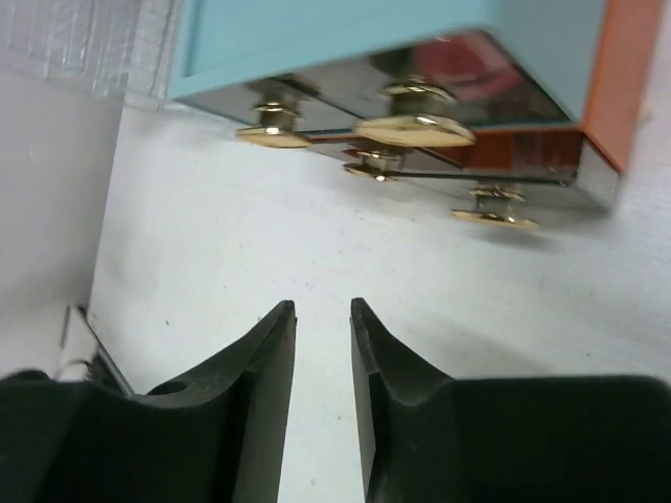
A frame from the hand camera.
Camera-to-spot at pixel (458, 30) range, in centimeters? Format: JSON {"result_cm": 9.0}
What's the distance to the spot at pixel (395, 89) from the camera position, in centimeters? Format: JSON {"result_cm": 13.1}
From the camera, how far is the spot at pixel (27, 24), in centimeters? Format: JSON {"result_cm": 44.4}
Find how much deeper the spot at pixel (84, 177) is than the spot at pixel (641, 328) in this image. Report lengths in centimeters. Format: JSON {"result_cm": 64.8}
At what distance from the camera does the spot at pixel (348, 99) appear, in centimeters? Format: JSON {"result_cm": 15.2}
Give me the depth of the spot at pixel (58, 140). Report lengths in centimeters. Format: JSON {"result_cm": 78.0}
